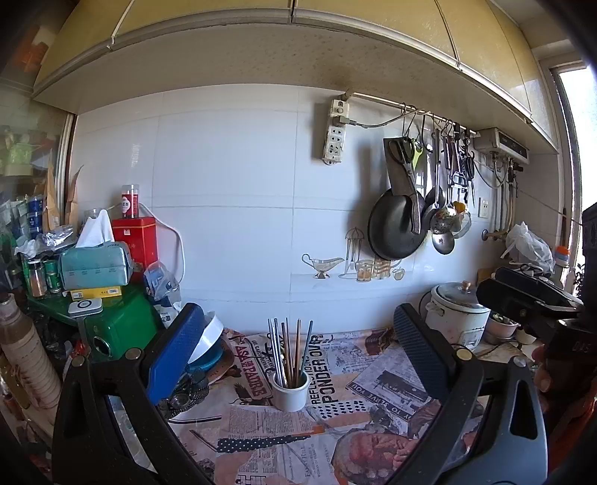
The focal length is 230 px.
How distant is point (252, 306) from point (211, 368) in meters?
0.24

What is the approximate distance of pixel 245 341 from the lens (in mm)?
684

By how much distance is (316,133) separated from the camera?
0.63 meters

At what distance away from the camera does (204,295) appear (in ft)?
2.19

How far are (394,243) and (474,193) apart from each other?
39.8 cm

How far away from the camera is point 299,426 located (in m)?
0.40

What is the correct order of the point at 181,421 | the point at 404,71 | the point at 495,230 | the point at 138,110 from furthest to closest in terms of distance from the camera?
the point at 495,230 → the point at 138,110 → the point at 404,71 → the point at 181,421

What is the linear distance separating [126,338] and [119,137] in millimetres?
627

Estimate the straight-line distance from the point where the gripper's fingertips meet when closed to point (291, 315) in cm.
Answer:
62.5

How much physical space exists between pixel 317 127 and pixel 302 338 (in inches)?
26.18

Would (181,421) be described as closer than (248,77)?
Yes

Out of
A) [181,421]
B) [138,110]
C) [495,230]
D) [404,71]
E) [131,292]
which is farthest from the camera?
[495,230]

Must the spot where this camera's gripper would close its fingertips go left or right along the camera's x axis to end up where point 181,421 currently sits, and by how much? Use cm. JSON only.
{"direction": "left", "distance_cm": 27.2}

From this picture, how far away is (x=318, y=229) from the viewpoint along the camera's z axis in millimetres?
680

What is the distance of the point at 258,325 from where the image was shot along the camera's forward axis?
27.91 inches

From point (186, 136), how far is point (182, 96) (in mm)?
145

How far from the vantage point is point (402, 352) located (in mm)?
675

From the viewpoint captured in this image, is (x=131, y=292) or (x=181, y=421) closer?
(x=181, y=421)

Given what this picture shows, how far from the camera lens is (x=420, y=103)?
58.1cm

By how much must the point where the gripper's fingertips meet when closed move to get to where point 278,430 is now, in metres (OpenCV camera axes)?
(-0.047, 0.392, 0.251)

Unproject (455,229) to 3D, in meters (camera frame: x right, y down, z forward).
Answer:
(0.545, -0.037, 0.667)

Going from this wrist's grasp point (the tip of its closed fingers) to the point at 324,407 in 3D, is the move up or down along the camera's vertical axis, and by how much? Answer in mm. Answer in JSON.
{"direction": "down", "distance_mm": 384}

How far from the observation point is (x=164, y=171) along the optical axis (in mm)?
584

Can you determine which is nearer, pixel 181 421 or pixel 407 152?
pixel 181 421

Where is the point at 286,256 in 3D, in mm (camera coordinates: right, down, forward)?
(-39, 48, 681)

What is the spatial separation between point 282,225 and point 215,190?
0.22 metres

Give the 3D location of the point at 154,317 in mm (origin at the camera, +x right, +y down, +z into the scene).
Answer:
(-395, 212, 512)
